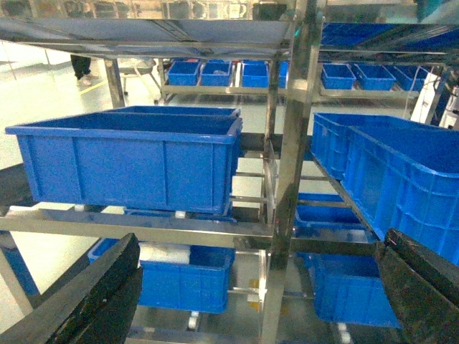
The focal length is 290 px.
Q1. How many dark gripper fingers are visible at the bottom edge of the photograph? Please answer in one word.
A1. Two

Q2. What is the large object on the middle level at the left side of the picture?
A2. It is a large blue bin.

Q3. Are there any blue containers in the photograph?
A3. Yes, there are blue containers in the photograph.

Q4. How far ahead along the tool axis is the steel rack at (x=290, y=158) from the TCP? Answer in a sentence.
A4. The along-axis distance from the fingertips to the steel rack at (x=290, y=158) works out to 35.9 centimetres.

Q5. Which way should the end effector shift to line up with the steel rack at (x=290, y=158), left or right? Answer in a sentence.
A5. With the gripper as reference, the steel rack at (x=290, y=158) sits to the right.

